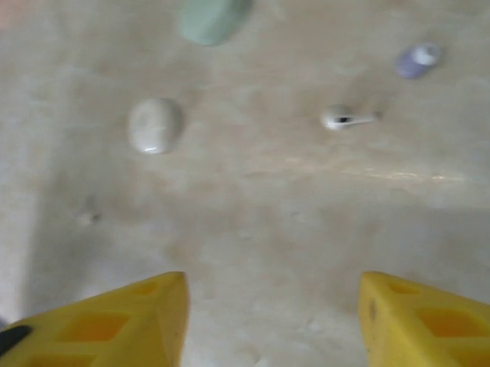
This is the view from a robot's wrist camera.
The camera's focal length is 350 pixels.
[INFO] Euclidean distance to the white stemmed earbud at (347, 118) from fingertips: 0.144 metres.
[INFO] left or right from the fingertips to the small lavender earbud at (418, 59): Right.
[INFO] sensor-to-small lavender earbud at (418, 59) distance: 0.187 metres.
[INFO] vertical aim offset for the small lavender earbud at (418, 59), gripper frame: Up: 0.039 metres.
